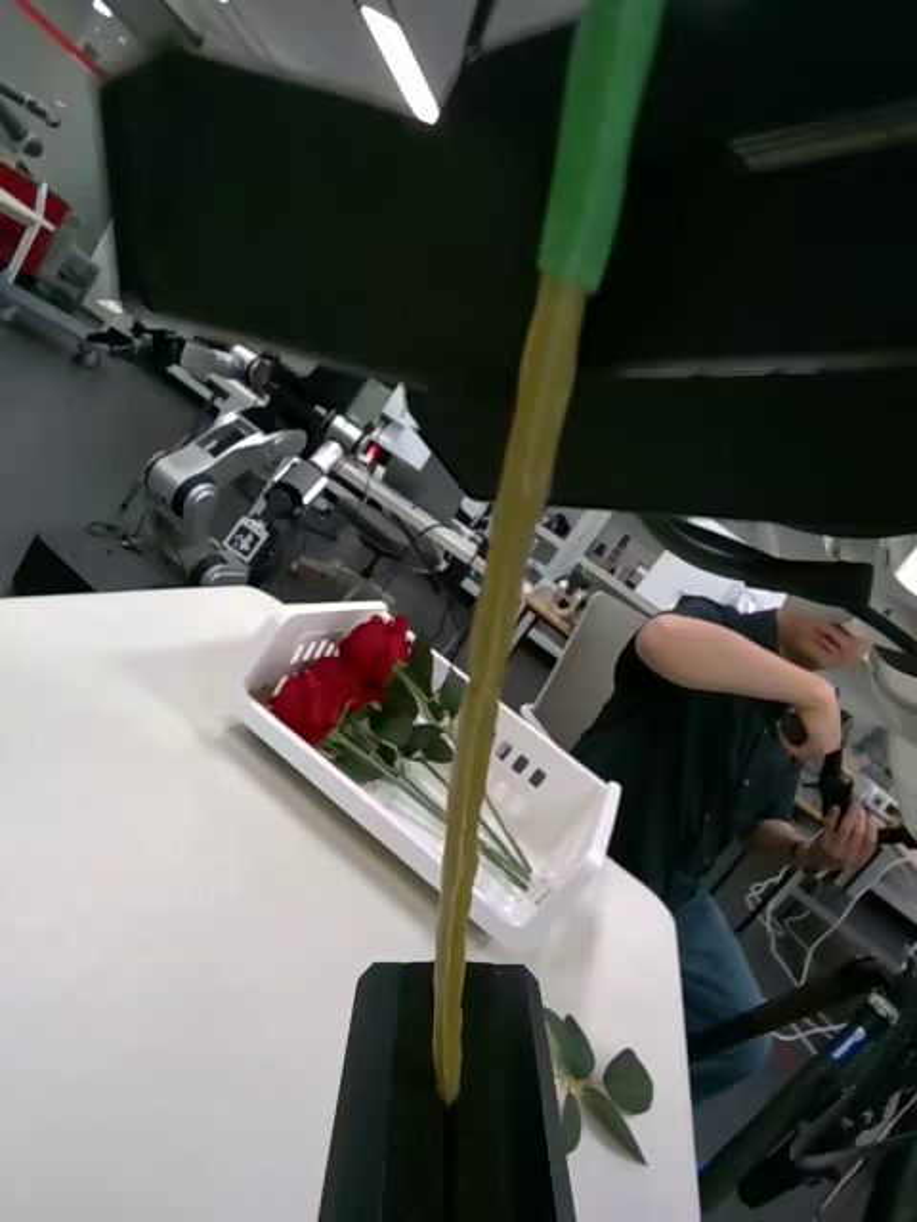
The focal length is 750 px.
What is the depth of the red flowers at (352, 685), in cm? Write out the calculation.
True span ≈ 6.6 cm
Opposite edges: (331, 655), (366, 705)
Span in pixels = √((366 − 331)² + (705 − 655)²) = 61 px
Depth = focal length × true span / span in pixels = 750 × 6.6 / 61 = 81.1 cm
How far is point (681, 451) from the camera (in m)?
0.100
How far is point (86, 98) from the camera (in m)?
5.680
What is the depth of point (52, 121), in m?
5.332
